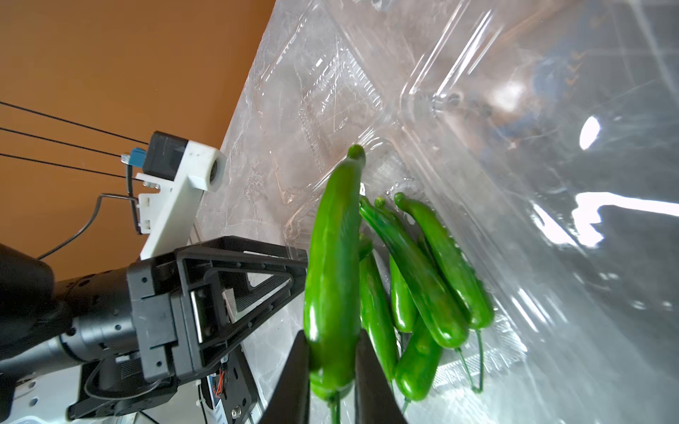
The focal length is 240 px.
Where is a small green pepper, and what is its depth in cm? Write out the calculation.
Location: (458, 272)
Opposite edges: (436, 262), (459, 249)
Apparent size = sqrt((459 - 436)**2 + (262 - 249)**2) = 26 px
Actual size ~ 1.7 cm
Depth = focal length * actual size / apparent size = 240 * 1.7 / 26 = 15.7 cm
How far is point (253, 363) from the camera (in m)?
0.316
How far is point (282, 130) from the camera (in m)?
0.343
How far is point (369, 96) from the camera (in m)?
0.247
